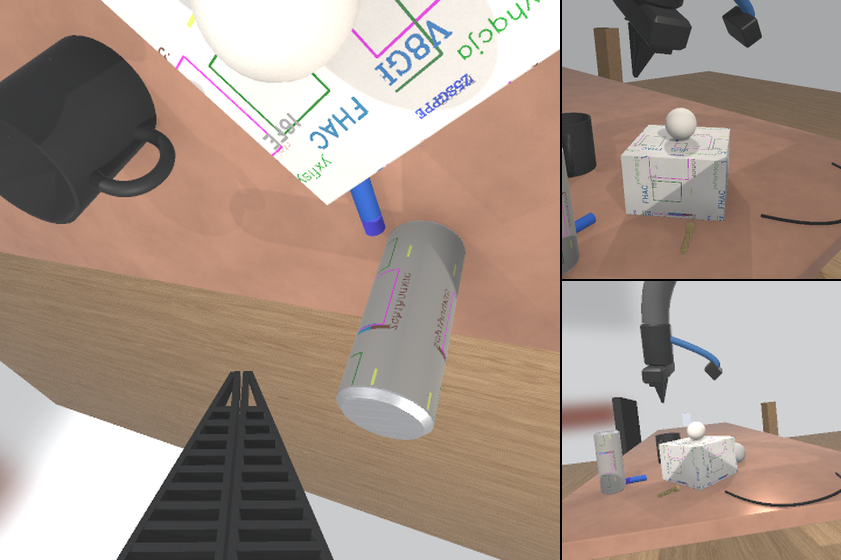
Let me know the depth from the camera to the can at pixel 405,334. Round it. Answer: Roughly 24 cm.
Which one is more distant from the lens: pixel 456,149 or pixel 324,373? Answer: Pixel 324,373.
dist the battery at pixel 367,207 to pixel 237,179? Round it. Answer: Roughly 10 cm.
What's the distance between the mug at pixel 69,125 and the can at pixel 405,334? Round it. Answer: Roughly 22 cm.
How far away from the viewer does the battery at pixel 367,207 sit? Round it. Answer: Roughly 29 cm.
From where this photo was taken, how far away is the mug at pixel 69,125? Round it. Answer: Roughly 26 cm.
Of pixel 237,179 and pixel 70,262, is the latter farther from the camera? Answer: Yes.
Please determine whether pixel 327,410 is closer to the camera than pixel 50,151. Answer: No.
